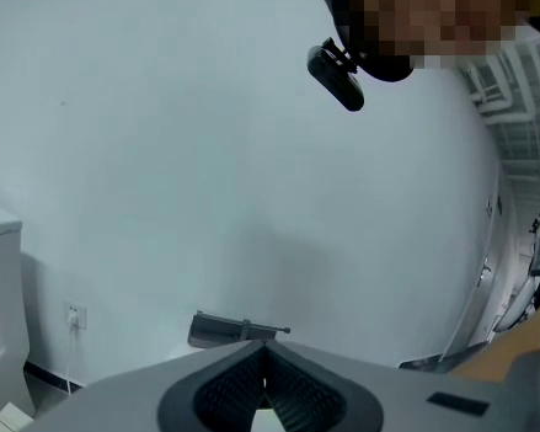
In this picture, how far from the camera is the spot at column 335, row 155?
A) 120.1 cm B) 253.2 cm C) 57.0 cm
Answer:
C
In this picture, how far from the camera is the spot at column 386, row 298?
A) 67.3 cm B) 166.9 cm C) 106.0 cm
Answer:
A
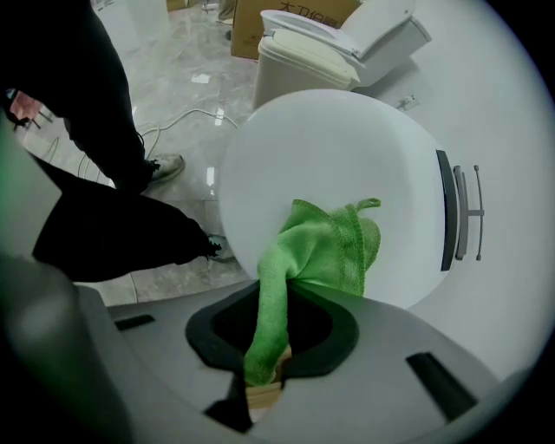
In this picture, how far from the camera is the spot at column 397, row 185?
A) 14.1 cm B) 6.4 cm
Answer:
A
In this picture, how far from the camera is the spot at column 250, row 108?
A) 80.8 cm B) 54.8 cm C) 37.2 cm D) 25.2 cm
Answer:
B
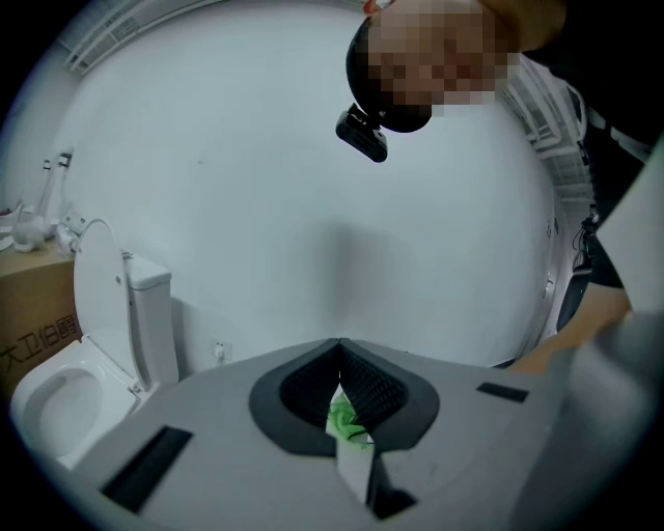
In this picture, how far from the camera is the spot at column 198, row 343?
A) 26.2 cm B) 16.0 cm C) 42.9 cm D) 9.8 cm
Answer:
C
In this picture, how far from the camera is the spot at column 322, row 303?
A) 47.7 cm B) 26.8 cm C) 85.0 cm D) 151.3 cm
Answer:
A
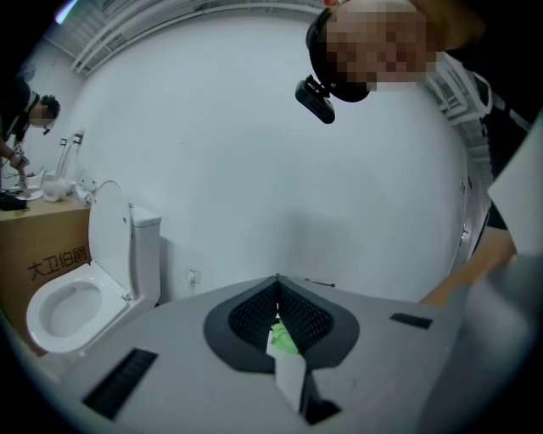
In this picture, how far from the camera is the spot at column 205, row 146?
A) 48.4 cm B) 69.8 cm
Answer:
A
In this picture, how far from the camera is the spot at column 265, row 172?
A) 33.6 cm B) 22.4 cm C) 50.4 cm D) 75.5 cm
Answer:
C
